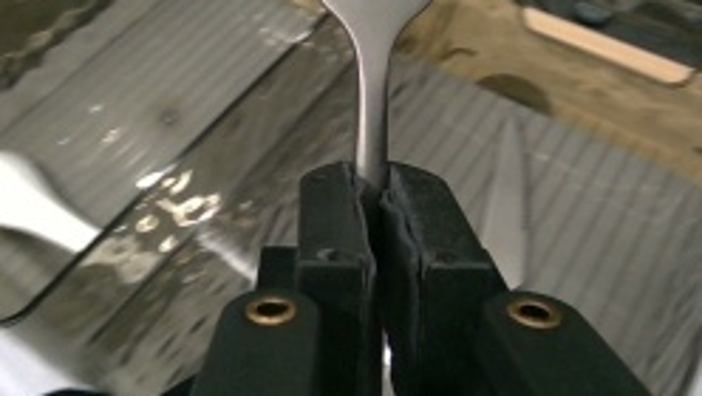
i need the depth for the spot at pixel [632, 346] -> 26.6 centimetres.
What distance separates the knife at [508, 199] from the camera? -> 30.0 centimetres.
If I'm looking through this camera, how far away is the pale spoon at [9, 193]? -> 28.8 centimetres.
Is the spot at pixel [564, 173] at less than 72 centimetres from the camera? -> Yes.
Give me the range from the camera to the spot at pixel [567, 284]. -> 28.1 centimetres.
